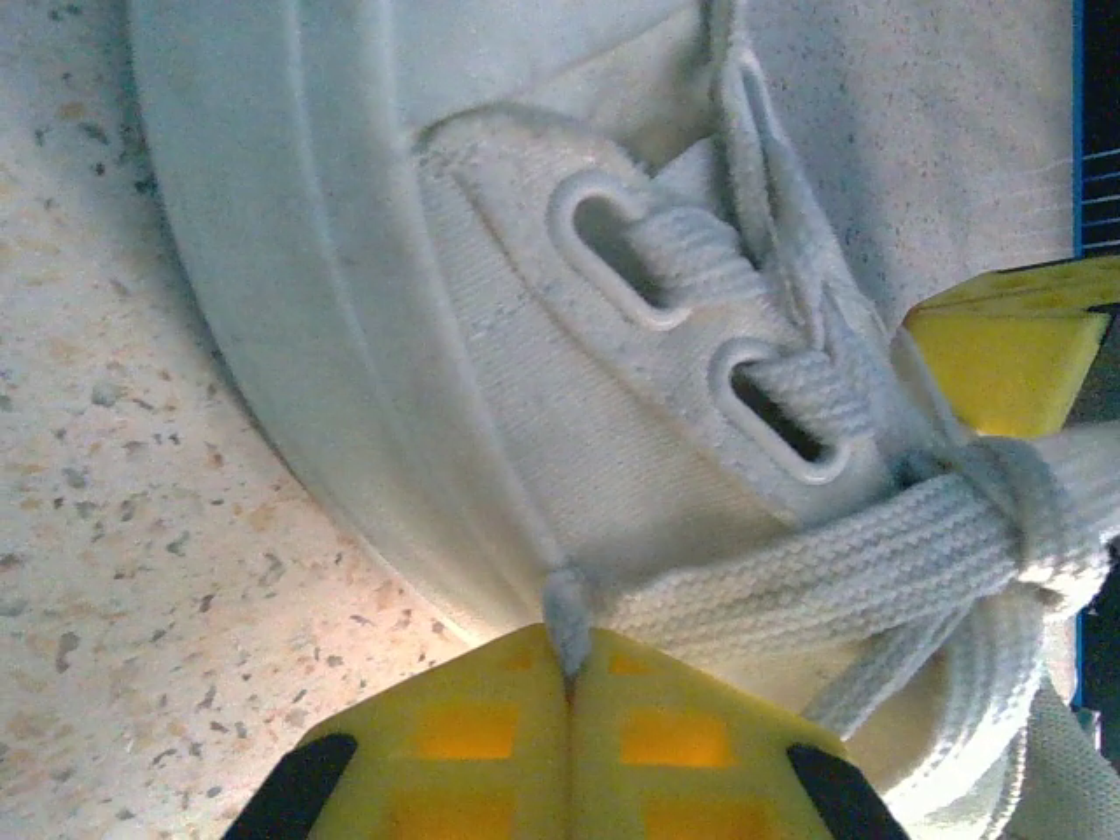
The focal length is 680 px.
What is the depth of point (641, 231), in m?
0.086
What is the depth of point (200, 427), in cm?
9.9
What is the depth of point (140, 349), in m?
0.094
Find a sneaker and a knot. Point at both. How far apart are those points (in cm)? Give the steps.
Sneaker: at (534, 305), depth ≈ 8.5 cm
Knot: at (1063, 559), depth ≈ 8.9 cm
Difference across the image ≈ 7.7 cm
Depth difference = 8.9 - 8.5 = 0.4 cm
Straight-line distance = √(difference across the image² + depth difference²) = √(7.7² + 0.4²) = 7.7 cm
